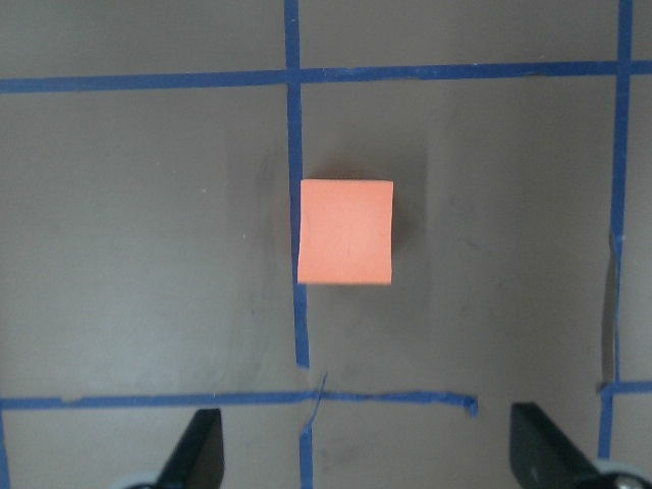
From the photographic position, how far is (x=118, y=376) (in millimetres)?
365

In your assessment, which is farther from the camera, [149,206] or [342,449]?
[342,449]

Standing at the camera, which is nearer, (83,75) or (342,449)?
(83,75)

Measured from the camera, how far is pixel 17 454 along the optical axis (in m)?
0.374

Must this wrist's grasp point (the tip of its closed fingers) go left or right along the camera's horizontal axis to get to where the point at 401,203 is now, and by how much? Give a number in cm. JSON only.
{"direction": "right", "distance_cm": 4.3}

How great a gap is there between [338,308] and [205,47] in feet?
0.692

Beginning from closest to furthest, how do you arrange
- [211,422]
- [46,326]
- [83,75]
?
[211,422], [83,75], [46,326]

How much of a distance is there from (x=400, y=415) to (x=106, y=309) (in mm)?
240

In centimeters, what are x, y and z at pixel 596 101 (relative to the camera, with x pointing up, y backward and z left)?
(10.4, -33.7, -19.3)

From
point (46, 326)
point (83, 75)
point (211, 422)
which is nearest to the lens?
point (211, 422)

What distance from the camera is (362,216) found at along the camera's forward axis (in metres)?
0.291

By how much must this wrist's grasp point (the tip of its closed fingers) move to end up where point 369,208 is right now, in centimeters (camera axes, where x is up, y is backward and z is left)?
(8.1, -12.9, -1.4)

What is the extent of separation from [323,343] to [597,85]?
27.4 cm

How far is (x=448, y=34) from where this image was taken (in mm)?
331

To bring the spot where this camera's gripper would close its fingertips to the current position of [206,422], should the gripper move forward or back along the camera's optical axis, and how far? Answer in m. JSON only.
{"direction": "back", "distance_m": 0.027}

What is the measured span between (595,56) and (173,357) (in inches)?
14.93

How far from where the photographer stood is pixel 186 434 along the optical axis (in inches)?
5.04

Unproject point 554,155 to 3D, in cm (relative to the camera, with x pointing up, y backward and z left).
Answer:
(6.6, -34.3, -16.5)

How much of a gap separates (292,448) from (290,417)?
2.7 centimetres

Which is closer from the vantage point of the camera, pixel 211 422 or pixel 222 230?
pixel 211 422

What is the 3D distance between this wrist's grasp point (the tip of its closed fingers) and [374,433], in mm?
231

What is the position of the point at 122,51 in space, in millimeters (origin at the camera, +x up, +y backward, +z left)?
(137, -333, 144)

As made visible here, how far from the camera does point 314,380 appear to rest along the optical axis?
36.6 cm

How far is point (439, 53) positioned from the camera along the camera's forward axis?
13.11 inches

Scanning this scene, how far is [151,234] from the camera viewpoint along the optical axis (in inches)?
13.79

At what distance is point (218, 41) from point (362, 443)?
320 mm

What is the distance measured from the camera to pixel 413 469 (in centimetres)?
37.6
